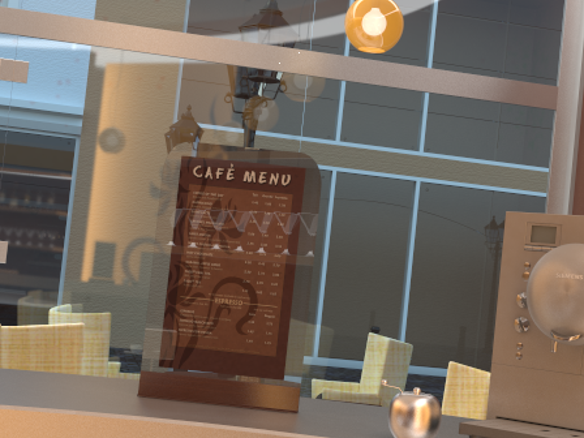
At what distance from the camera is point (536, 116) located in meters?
6.96

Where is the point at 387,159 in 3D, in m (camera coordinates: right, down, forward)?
(0.56, -0.35, 6.78)

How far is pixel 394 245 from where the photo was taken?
22.2 feet

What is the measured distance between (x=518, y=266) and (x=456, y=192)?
524cm

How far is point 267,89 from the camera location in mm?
6664

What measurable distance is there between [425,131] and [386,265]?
2.72 feet

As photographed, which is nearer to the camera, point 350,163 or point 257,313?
point 257,313

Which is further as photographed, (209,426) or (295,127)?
(295,127)

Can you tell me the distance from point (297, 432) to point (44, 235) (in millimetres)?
5005

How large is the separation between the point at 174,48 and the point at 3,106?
100 centimetres

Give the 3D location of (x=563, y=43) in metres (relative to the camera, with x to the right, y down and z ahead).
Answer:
(1.65, -1.07, 7.00)

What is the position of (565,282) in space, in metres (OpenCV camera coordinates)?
(0.36, 0.08, 1.54)

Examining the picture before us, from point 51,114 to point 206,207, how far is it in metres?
4.75

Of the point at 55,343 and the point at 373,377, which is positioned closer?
the point at 55,343

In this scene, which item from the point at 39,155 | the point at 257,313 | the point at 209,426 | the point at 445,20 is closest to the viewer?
the point at 209,426

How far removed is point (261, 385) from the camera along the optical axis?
6.05 feet

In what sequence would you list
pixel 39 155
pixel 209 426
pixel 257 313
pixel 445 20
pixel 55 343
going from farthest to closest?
pixel 445 20
pixel 39 155
pixel 55 343
pixel 257 313
pixel 209 426

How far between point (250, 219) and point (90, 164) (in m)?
4.73

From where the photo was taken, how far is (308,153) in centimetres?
669

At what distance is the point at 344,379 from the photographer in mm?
6686

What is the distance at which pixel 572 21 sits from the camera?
7.01 metres

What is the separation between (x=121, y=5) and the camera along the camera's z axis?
21.4ft

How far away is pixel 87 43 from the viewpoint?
6477mm
